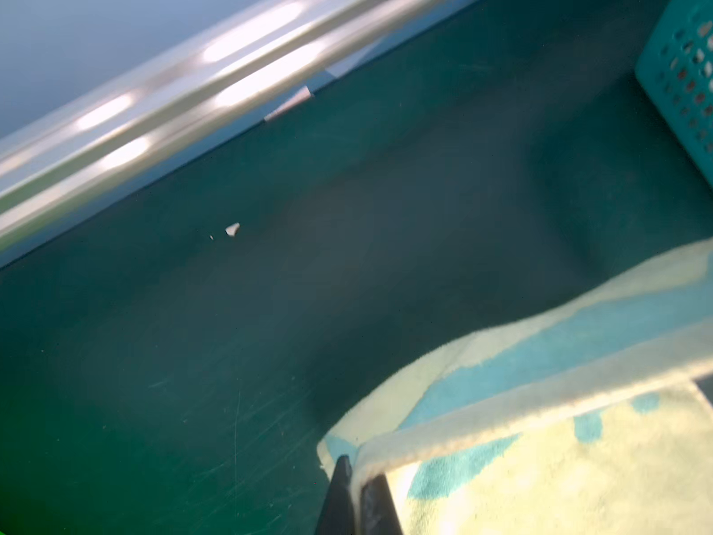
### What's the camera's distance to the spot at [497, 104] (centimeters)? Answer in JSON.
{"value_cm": 26.1}

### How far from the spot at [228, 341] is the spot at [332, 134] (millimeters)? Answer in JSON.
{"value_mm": 177}

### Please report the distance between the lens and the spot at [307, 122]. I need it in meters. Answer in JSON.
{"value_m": 0.260}

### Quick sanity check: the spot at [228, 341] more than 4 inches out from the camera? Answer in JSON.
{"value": true}

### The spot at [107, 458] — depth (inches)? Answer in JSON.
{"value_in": 8.0}

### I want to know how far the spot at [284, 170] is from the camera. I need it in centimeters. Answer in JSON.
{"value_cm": 25.1}

